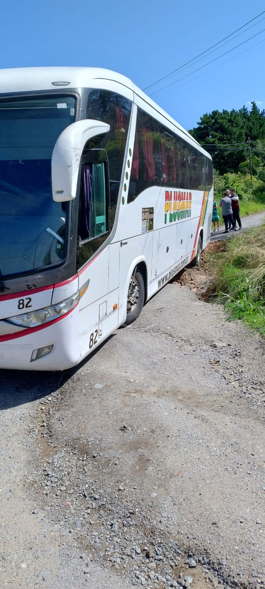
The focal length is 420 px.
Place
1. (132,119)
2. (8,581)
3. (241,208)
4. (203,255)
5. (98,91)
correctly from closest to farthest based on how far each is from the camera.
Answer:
(8,581), (98,91), (132,119), (203,255), (241,208)

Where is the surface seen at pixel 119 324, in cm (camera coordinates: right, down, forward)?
(-16, 38, 543)

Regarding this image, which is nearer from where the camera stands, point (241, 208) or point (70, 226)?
point (70, 226)

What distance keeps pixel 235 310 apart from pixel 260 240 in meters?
3.83

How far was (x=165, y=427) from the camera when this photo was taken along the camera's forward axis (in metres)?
3.84

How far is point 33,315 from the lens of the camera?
12.8ft

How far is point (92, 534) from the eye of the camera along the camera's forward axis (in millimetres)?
2756

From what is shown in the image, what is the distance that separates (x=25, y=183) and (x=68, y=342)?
61.9 inches

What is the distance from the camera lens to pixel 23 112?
4125 mm

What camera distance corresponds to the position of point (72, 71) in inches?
169

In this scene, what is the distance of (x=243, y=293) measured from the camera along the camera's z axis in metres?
7.26

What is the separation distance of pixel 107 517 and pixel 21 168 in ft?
10.2

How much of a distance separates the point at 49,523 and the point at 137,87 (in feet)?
18.0

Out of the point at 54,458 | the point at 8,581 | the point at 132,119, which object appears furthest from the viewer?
the point at 132,119

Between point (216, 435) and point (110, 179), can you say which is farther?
point (110, 179)

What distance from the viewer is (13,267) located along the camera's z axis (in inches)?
153

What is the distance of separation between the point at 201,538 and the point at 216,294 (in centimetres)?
580

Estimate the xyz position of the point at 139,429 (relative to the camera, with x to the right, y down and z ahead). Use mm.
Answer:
(63, 1221, 3820)

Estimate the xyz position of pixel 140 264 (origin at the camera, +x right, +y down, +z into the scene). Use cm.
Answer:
(12, -46, 641)

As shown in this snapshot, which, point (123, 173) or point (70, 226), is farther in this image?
point (123, 173)

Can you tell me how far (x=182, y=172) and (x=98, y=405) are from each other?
643 cm

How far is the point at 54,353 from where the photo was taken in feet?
13.4

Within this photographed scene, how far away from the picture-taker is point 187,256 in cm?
1036
